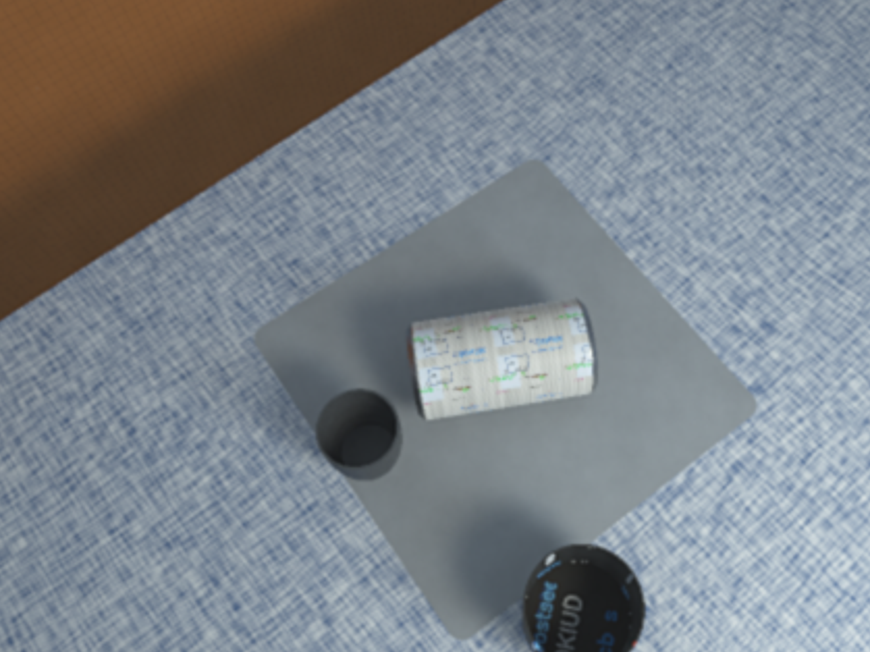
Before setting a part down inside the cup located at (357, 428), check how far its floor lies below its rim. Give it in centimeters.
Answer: 5.3 cm.
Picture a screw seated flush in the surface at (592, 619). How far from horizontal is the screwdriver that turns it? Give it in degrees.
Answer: 90°.
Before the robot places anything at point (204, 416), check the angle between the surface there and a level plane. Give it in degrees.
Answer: 0°.
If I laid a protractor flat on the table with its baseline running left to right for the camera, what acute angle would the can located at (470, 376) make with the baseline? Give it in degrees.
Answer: 8°.
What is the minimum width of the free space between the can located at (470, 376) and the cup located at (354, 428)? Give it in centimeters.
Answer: 1.3 cm.
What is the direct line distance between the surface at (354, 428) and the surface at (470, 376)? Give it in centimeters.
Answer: 10.0 cm.
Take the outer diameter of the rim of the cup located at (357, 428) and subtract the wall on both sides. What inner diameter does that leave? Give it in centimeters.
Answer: 5.0 cm.
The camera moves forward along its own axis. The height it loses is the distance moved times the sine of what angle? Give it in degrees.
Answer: 66°.
